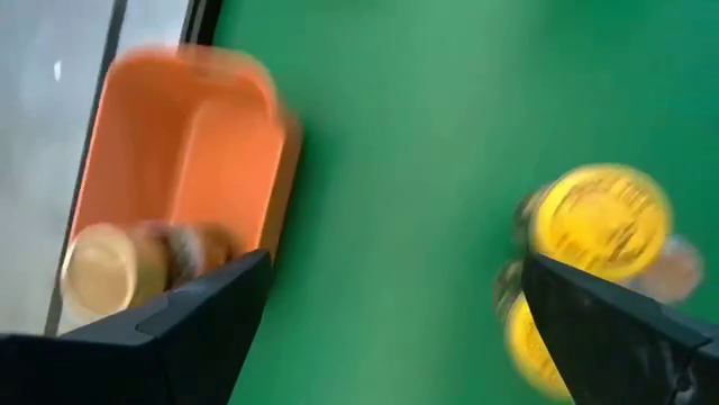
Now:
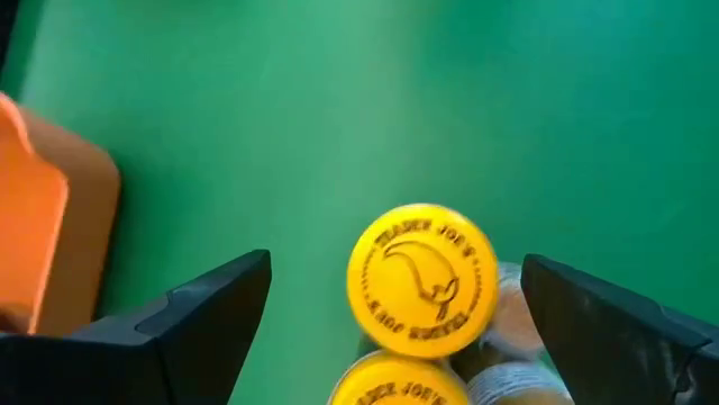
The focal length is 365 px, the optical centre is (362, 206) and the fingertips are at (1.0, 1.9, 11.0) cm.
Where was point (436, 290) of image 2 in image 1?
[620, 227]
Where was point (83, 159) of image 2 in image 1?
[290, 118]
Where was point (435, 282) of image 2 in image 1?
[621, 220]
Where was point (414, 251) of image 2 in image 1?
[603, 198]
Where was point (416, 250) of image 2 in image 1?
[604, 197]
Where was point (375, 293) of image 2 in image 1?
[568, 225]
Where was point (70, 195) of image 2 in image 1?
[285, 146]
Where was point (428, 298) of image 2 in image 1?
[613, 232]
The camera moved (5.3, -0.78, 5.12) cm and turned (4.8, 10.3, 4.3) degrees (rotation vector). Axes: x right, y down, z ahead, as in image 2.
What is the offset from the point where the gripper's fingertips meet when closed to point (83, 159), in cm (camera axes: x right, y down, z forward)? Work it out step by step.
Same point in image 1: (290, 118)
Lens distortion: small
Corrected for the turn = (290, 118) rotated by (-4.8, -10.3, -4.3) degrees = (215, 154)
Parallax in x = 215 - 83 = 132 px
Pixels from centre = 215 - 362 = -147 px
Depth = (focal length · move right - pixels from centre · move ahead) / parallax = (365 · 5.3 - (-147) · 5.12) / 132 = (1934.5 - (-752.64)) / 132 = 2687.14 / 132 = 20.4 cm
Right of the camera ≈ -15.8 cm
Down from the camera ≈ -2.7 cm
From the fingertips = (right, down, depth) - fingertips = (-15.8, -2.7, 20.4) - (1.0, 1.9, 11.0) = (-16.8, -4.6, 9.4) cm
Would closing now pinch that exact spot? no
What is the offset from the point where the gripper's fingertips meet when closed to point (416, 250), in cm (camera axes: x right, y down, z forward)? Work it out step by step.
Same point in image 1: (604, 197)
Lens distortion: small
Corrected for the turn = (604, 197) rotated by (-4.8, -10.3, -4.3) degrees = (519, 213)
Parallax in x = 519 - 416 = 103 px
Pixels from centre = 519 - 362 = 157 px
Depth = (focal length · move right - pixels from centre · move ahead) / parallax = (365 · 5.3 - 157 · 5.12) / 103 = (1934.5 - 803.84) / 103 = 1130.66 / 103 = 11.0 cm
Right of the camera = (x - centre x) · depth / focal length = (416 - 362) · 11.0 / 365 = 1.6 cm
Down from the camera = (y - centre y) · depth / focal length = (250 - 206) · 11.0 / 365 = 1.3 cm
From the fingertips = (right, down, depth) - fingertips = (1.6, 1.3, 11.0) - (1.0, 1.9, 11.0) = (0.6, -0.6, 0.0) cm
Would closing now pinch that exact spot? yes
